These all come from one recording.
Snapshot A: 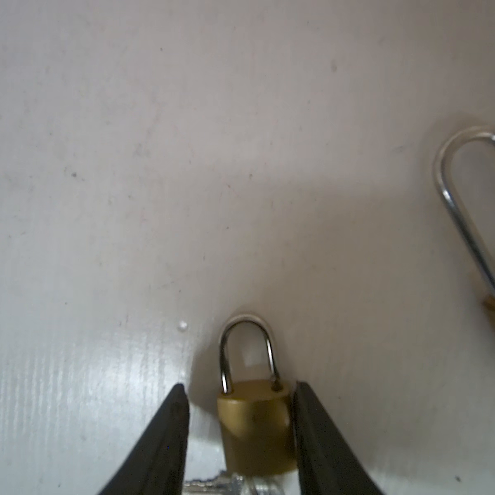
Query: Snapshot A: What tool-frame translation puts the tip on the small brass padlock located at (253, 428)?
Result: 0.5 centimetres to the right, then 0.2 centimetres down, then 0.8 centimetres back
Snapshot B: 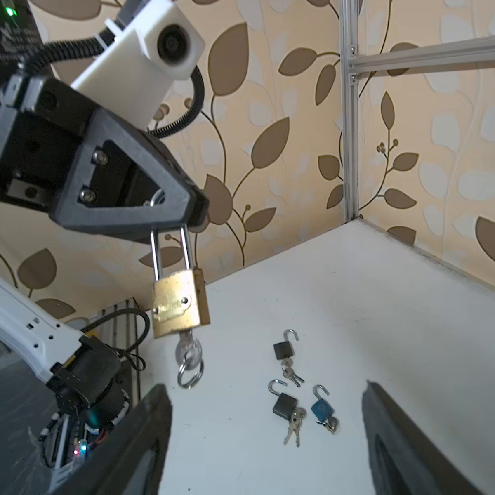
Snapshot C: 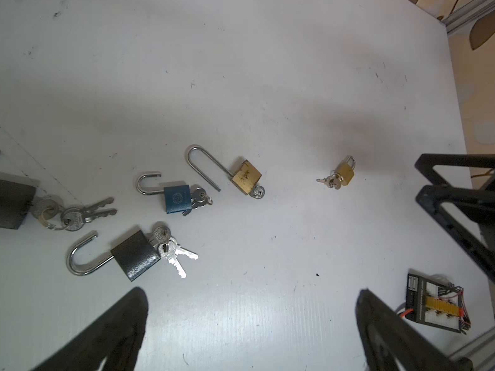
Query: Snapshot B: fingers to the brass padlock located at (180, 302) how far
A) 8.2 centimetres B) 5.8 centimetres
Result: B
